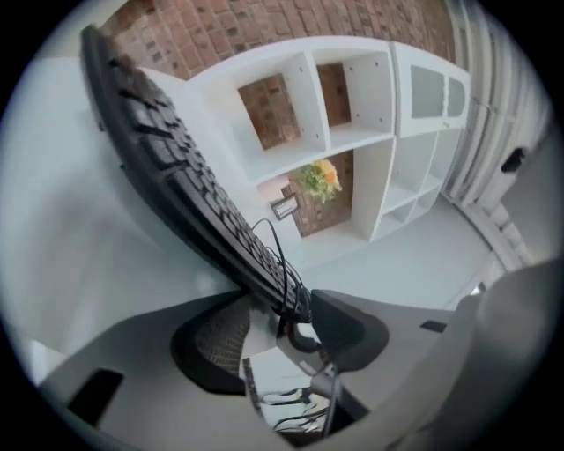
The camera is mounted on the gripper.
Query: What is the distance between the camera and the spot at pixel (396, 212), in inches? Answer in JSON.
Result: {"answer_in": 30.8}
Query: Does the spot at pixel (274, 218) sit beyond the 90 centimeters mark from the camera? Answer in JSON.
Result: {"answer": false}
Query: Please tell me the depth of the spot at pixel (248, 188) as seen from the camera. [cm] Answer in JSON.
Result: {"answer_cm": 35.9}
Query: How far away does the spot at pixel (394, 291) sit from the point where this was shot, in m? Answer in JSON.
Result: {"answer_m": 0.668}
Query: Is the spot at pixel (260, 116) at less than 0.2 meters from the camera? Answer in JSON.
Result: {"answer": false}
